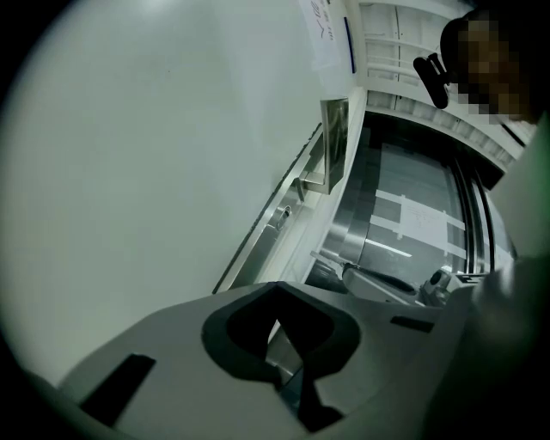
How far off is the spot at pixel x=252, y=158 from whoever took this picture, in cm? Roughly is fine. 12 centimeters or so.
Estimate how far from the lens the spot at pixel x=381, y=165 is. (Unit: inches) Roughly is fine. I'd estimate 28 inches.
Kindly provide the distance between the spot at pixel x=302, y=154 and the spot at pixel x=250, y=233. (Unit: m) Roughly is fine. They're about 0.15 meters apart.
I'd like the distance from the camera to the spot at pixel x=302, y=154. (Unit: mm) The camera is 191 millimeters from the spot at pixel x=302, y=154.
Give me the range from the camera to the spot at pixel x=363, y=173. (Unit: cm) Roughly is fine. Around 71 centimeters.
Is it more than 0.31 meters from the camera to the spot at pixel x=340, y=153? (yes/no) No.
